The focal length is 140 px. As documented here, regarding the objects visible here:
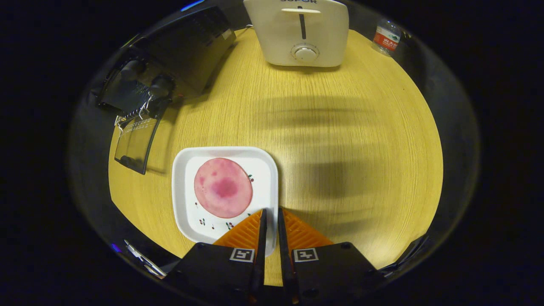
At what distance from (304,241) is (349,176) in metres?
0.096

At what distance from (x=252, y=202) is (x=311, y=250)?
97 millimetres

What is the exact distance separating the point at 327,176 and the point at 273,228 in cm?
8.8

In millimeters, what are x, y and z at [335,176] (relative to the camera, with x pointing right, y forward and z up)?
(66, 141, -27)

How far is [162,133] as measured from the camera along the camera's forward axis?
0.193 m

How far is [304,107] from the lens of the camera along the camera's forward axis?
0.162 metres

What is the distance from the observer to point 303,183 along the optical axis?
0.473 ft

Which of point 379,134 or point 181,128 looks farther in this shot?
point 181,128

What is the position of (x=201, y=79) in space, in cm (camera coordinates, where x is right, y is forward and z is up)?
(-12.9, 17.3, 15.0)

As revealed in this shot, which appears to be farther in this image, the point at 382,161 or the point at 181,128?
the point at 181,128

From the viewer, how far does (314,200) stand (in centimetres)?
13.9

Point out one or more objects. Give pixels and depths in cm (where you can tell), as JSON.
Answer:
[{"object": "red label", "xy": [386, 38]}, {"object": "black toaster oven", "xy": [170, 59]}, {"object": "round wooden tabletop", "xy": [349, 149], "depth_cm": 14.4}, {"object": "white pop-up toaster", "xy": [301, 34]}, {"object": "white square plate", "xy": [185, 199], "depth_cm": 15.8}, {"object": "wire rack", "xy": [131, 115]}]

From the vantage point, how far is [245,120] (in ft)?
0.551

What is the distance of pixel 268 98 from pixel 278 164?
10.2 centimetres

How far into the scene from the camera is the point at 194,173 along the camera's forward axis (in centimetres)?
16.3

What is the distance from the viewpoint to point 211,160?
0.162 metres

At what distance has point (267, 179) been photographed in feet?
0.494

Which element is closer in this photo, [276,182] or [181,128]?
[276,182]
